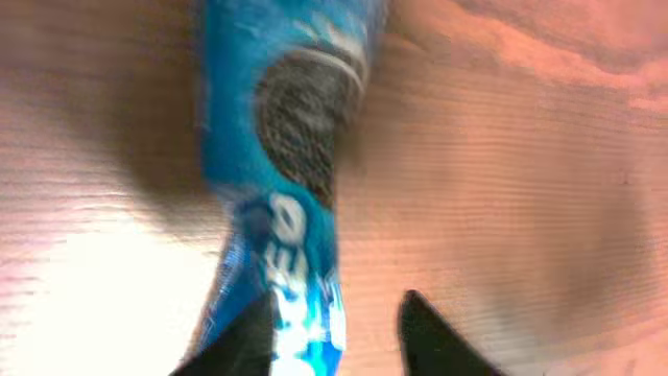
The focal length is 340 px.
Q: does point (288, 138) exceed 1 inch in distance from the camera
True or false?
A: true
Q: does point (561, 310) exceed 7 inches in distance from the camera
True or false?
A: true
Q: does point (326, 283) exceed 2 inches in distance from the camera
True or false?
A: true
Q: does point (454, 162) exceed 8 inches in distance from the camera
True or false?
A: false
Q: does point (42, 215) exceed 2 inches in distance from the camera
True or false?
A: true
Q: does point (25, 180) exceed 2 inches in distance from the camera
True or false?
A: true
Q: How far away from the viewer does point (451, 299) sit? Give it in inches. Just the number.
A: 6.7
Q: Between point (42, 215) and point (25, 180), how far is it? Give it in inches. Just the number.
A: 0.4
